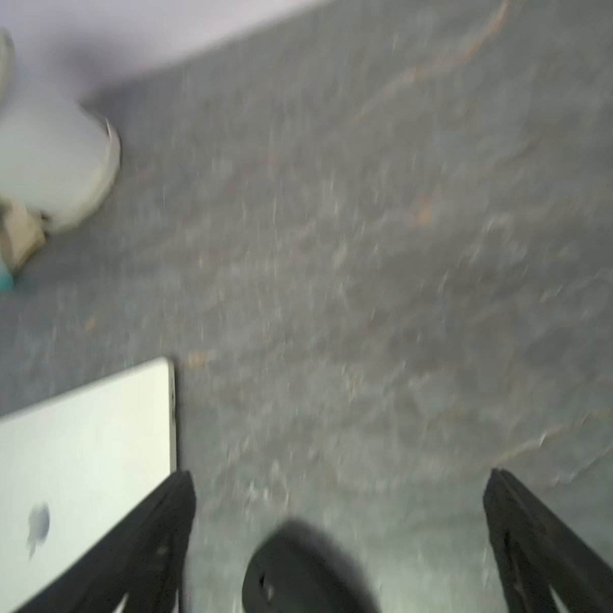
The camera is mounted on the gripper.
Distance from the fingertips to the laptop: 385 mm.
